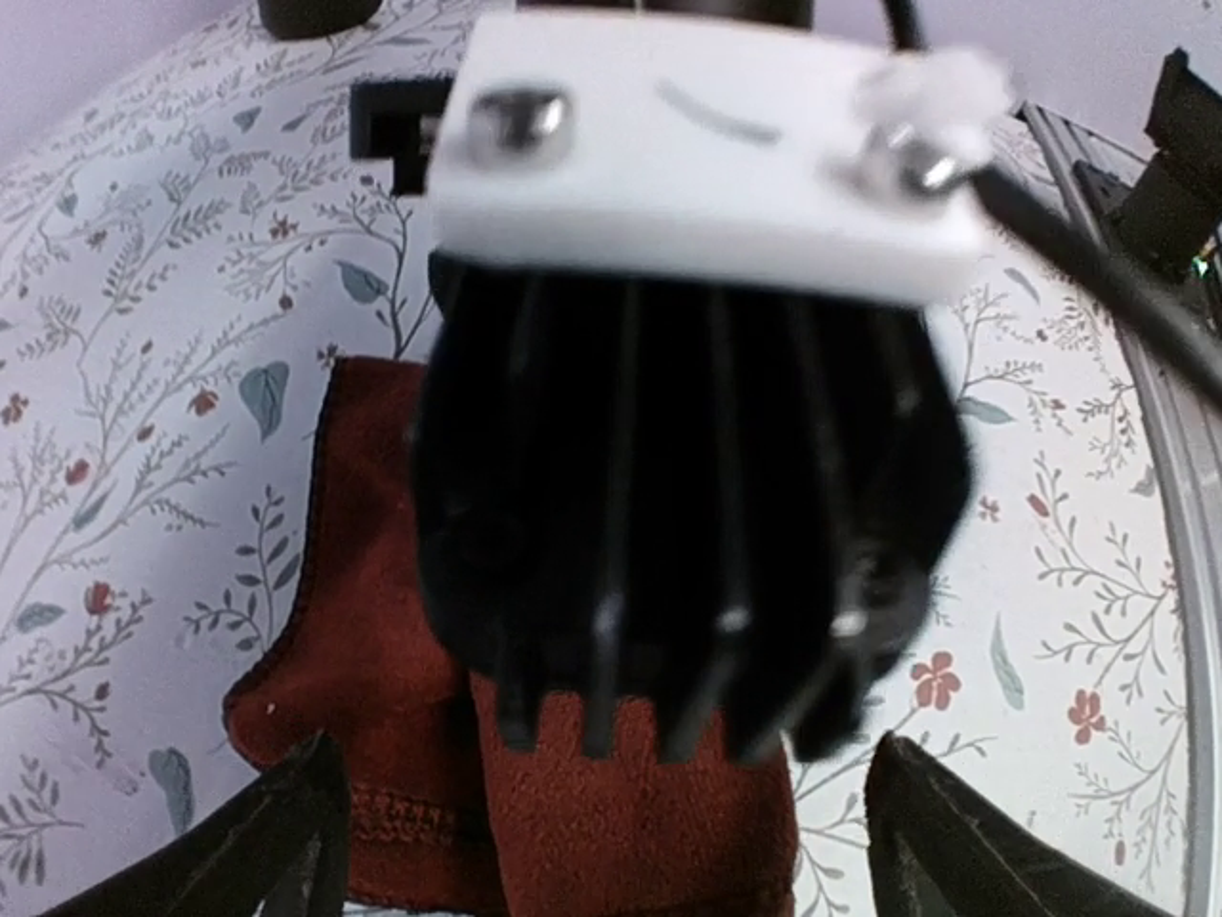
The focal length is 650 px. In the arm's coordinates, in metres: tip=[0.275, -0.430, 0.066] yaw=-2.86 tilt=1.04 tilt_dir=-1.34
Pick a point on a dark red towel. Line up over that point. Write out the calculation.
Dark red towel: at (468, 826)
Where the gripper would land: (600, 786)
Offset right in the image ≈ -0.028 m
Offset up in the image ≈ -0.009 m
Image right, in the arm's axes = (cos(yaw), sin(yaw)) = (cos(-2.86), sin(-2.86)) = (-0.961, -0.278)
Image up, in the arm's axes = (-sin(yaw), cos(yaw)) = (0.278, -0.961)
Move = offset right × image right + offset up × image up = -0.028 × (-0.961, -0.278) + (-0.009) × (0.278, -0.961) = (0.024, 0.016) m
Goal = tip + move = (0.275, -0.430) + (0.024, 0.016) = (0.299, -0.414) m
Distance to move = √(0.024² + 0.016²) = 0.029 m
Lined up before the move (within 0.02 m)? 0.029 ≥ 0.02, so no
